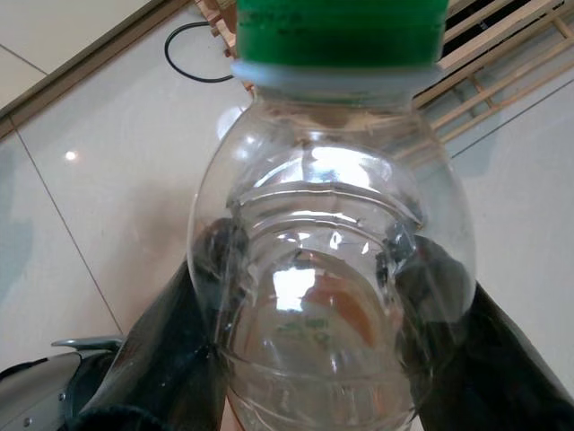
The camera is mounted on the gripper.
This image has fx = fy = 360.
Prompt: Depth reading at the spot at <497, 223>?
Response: 58.5cm

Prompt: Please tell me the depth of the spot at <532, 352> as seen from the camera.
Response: 9.9cm

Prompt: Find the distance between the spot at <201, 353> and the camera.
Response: 6.3cm

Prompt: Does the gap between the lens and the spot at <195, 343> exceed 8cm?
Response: no

